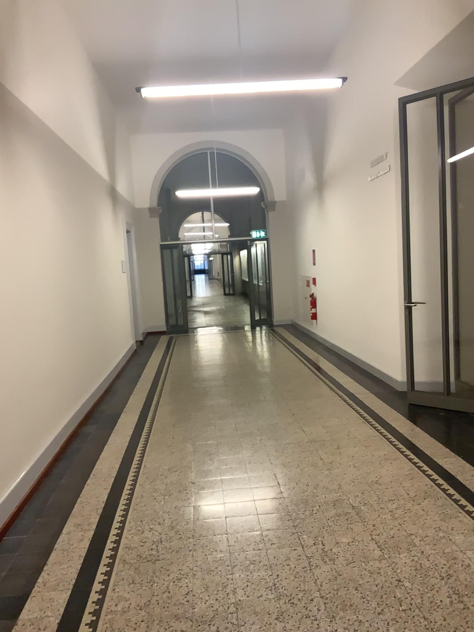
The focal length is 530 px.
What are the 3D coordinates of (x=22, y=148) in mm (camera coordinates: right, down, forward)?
(-1656, -1247, 4082)

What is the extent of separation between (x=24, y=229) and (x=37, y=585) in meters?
2.56

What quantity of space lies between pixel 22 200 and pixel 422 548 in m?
3.61

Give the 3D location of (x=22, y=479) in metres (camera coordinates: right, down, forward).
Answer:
(-1.38, 1.10, 3.41)

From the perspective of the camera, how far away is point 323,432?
185 inches

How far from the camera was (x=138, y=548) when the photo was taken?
2.95 m

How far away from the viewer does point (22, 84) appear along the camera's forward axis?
4.41 m

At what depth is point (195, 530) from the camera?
3.10 m

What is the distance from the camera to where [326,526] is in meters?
3.07

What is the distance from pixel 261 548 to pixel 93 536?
39.6 inches

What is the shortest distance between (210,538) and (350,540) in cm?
79

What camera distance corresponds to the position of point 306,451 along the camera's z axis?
168 inches

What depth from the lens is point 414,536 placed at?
114 inches

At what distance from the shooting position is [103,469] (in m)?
4.12

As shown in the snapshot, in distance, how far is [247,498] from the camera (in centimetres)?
348

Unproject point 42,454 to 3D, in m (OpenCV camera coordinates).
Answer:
(-1.48, 1.11, 4.03)
